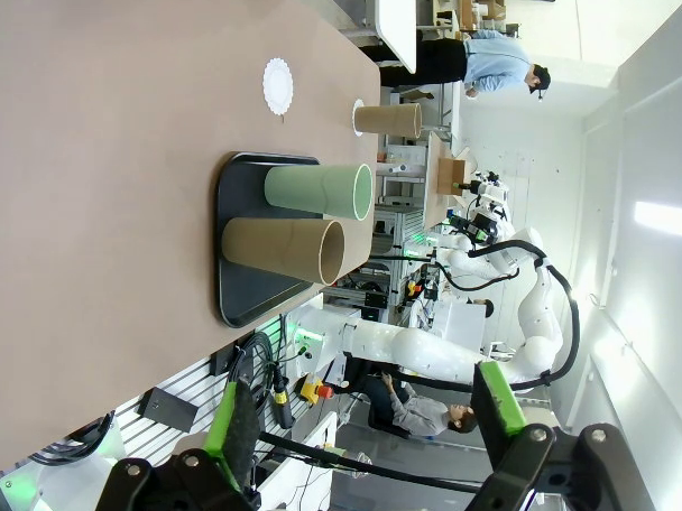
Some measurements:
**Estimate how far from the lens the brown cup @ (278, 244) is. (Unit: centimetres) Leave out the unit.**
51.2

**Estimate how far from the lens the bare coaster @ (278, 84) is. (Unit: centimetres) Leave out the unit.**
63.7

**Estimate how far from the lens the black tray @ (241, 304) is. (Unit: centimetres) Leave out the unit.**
62.5

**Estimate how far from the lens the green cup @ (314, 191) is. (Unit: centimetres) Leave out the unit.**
60.3

